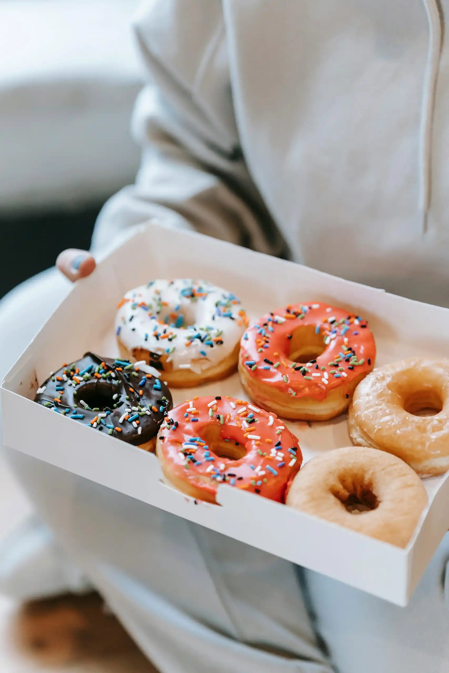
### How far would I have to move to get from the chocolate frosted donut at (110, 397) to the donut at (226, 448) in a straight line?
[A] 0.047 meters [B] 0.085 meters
B

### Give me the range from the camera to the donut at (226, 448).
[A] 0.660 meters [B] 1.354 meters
A

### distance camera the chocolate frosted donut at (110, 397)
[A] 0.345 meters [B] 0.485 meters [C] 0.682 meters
C

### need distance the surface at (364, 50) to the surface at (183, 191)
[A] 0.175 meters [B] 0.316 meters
A

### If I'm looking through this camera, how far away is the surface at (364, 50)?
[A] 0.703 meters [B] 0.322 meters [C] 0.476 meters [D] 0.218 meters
A

